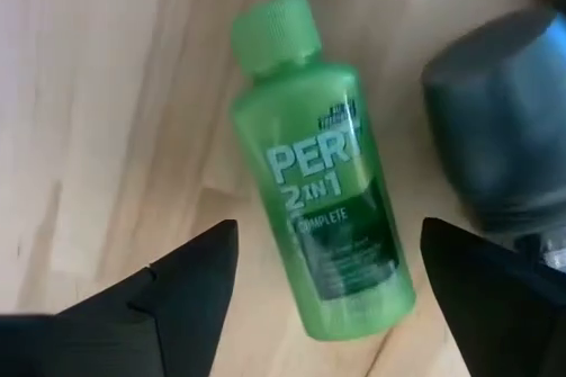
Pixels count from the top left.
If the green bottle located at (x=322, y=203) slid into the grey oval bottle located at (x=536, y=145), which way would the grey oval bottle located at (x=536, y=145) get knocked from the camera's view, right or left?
Right

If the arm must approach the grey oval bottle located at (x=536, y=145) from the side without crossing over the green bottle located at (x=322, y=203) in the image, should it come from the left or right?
Right

